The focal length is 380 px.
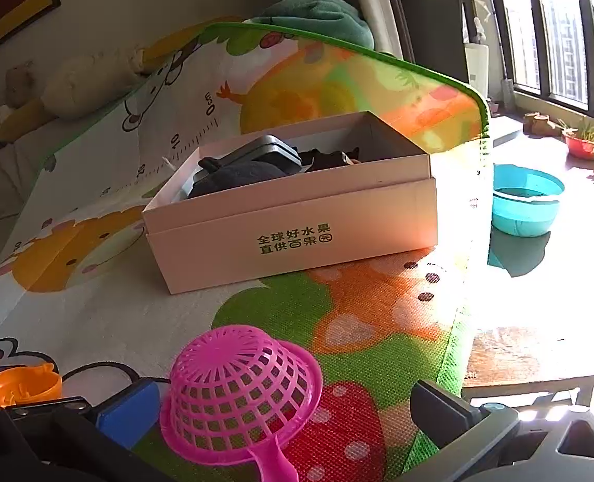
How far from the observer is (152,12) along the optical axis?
1216 millimetres

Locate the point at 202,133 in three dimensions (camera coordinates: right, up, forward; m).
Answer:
(-0.158, 0.187, 0.632)

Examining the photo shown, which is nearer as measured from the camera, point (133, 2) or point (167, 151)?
point (167, 151)

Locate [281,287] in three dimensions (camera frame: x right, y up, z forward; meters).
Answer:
(-0.010, -0.030, 0.255)

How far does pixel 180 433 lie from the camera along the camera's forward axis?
14.4 centimetres

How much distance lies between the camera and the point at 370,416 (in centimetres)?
15.2

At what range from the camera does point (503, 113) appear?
9.549 ft

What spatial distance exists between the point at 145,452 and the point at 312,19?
0.73m

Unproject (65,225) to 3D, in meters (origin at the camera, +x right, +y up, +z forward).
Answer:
(-0.347, 0.032, 0.510)

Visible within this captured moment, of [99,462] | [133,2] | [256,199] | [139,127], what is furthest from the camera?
[133,2]

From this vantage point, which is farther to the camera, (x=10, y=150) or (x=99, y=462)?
(x=10, y=150)

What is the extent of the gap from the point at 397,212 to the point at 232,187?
0.368ft

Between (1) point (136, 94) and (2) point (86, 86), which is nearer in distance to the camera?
(1) point (136, 94)

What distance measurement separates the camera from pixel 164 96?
2.364 ft

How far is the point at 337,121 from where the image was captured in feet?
1.33

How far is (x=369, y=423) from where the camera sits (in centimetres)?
14.9

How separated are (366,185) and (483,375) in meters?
0.41

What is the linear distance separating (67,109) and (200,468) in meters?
1.33

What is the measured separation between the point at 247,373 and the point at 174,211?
13.5 centimetres

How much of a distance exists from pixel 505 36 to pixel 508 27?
0.347 ft

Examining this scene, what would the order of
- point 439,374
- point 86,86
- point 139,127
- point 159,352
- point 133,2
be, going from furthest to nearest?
point 133,2 > point 86,86 > point 139,127 > point 159,352 > point 439,374

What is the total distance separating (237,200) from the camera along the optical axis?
24.4 centimetres

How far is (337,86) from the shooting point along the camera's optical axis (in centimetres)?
50.6
